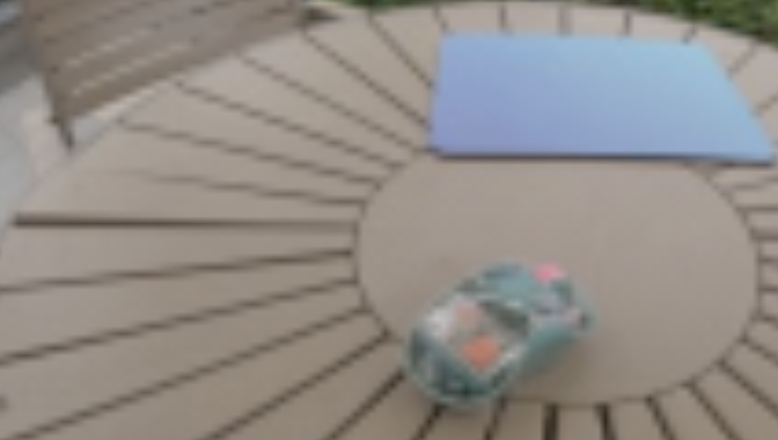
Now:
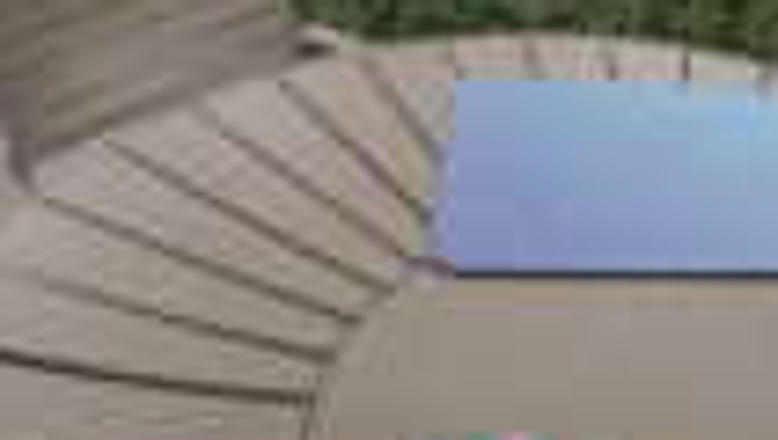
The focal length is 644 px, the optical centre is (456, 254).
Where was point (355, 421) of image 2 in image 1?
[385, 240]
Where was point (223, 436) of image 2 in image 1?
[297, 253]
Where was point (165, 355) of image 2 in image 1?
[249, 212]
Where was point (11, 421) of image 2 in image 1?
[132, 262]
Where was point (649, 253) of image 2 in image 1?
[580, 145]
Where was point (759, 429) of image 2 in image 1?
[650, 245]
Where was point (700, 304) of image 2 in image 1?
[615, 176]
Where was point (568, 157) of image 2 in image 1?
[527, 87]
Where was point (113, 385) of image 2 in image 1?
[212, 232]
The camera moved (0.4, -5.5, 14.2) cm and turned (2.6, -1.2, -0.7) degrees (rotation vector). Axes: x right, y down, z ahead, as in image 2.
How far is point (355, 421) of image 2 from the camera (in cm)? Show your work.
In image 1: (385, 240)
Lens distortion: small
Without the rotation = (385, 240) rotated by (-2.6, 1.2, 0.7) degrees = (399, 268)
Parallax in y = 268 − 421 = -153 px
Pixels from centre = 268 − 254 = 14 px
Depth = (focal length × move down − pixels from centre × move ahead) / parallax = (644 × (-5.5) − 14 × 14.2) / (-153) = (-3542 − 198.8) / (-153) = -3740.8 / (-153) = 24.4 cm
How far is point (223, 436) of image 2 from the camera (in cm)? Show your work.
In image 1: (297, 253)
Lens distortion: too large to triangulate
Depth by eye ≈ 23.0 cm
